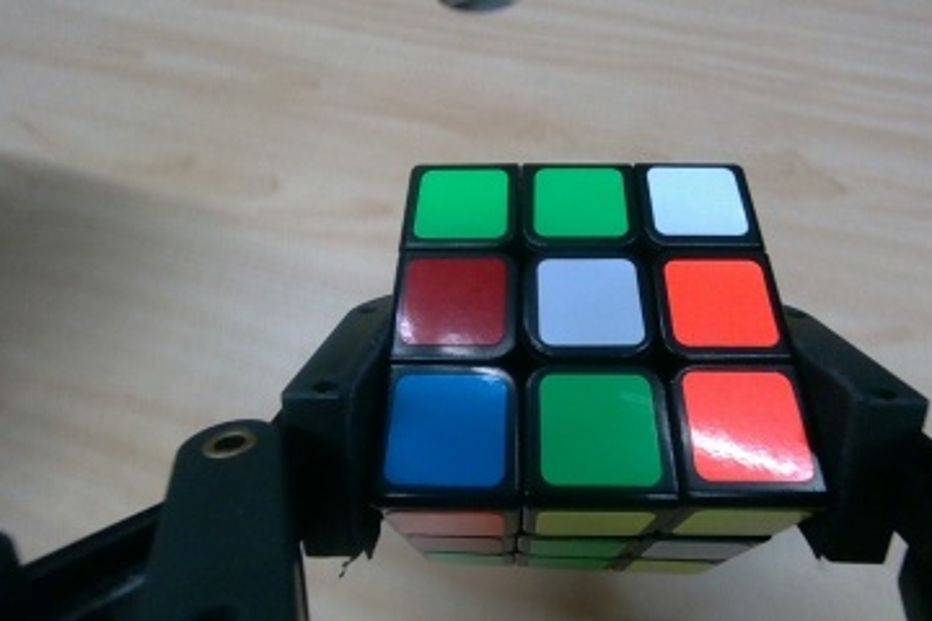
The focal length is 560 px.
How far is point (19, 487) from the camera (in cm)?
15.9
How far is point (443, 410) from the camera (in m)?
0.066
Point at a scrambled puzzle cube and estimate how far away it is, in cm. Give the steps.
Position in the image: (586, 345)
Edges: (392, 368), (793, 368)
Apparent span = 793 - 392 = 401 px
True span ~ 4.9 cm
Depth = focal length * true span / apparent span = 560 * 4.9 / 401 = 6.8 cm
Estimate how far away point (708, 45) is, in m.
0.270
